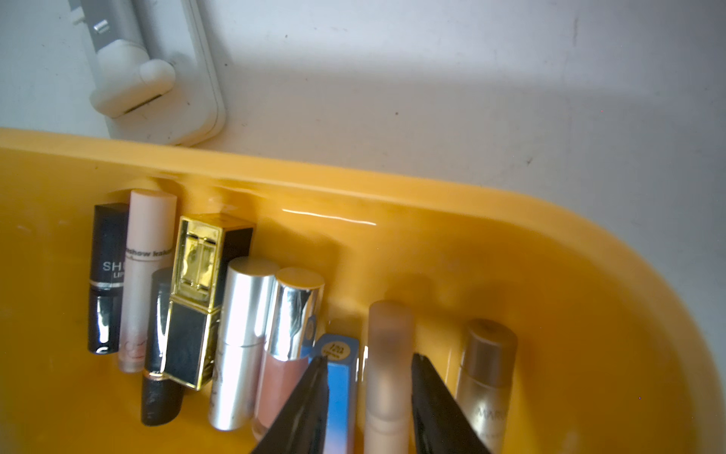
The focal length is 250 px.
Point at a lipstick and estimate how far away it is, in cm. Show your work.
Pixel: (112, 213)
Edge pixels: (101, 354), (111, 203)
Size in pixels = √((111 − 101)² + (354 − 203)²) = 151 px
Physical size ≈ 7.8 cm
Distance from the camera = focal length × physical size ÷ size in pixels = 250 × 7.8 ÷ 151 = 12.9 cm
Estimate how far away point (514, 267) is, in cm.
10.8
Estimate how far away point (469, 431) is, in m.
0.062
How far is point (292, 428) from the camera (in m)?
0.063
